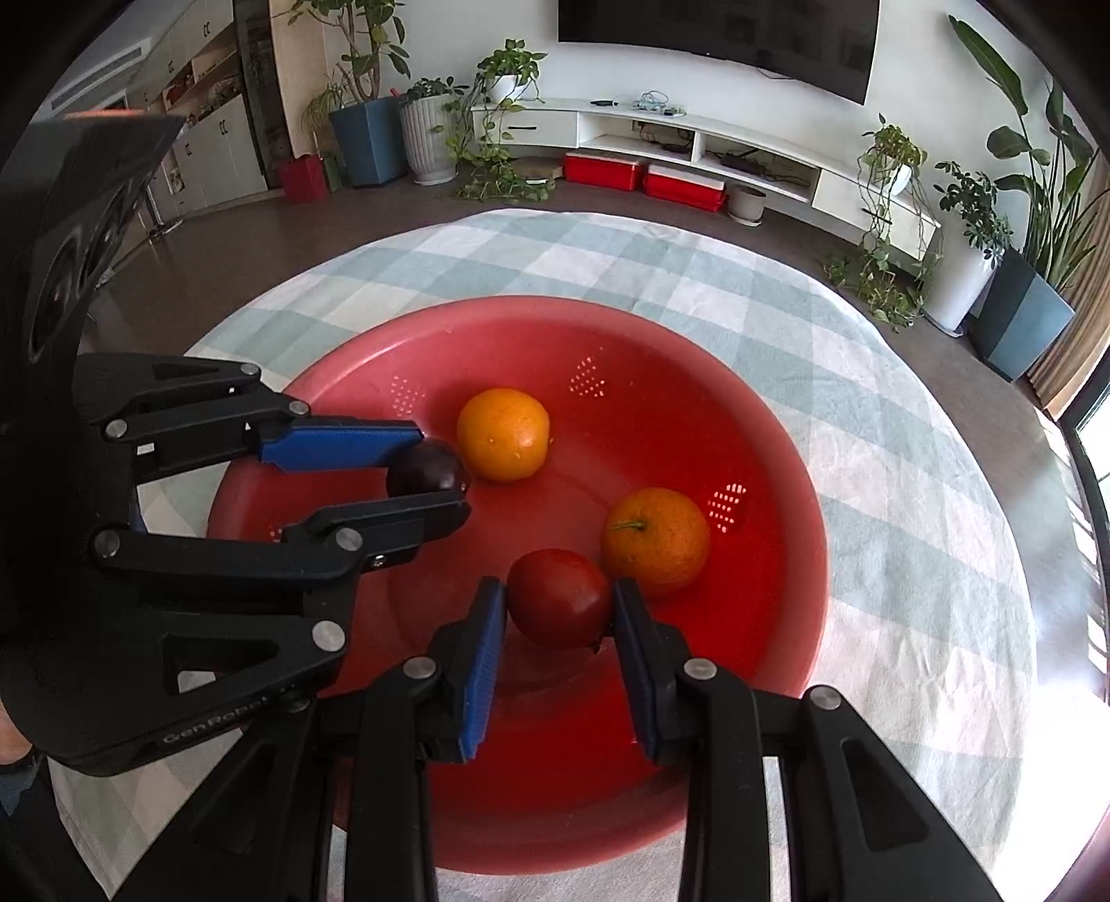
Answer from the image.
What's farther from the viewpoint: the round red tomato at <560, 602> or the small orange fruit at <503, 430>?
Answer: The small orange fruit
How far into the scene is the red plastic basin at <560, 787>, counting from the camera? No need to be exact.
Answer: Roughly 9 cm
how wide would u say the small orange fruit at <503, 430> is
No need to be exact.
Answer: Roughly 4 cm
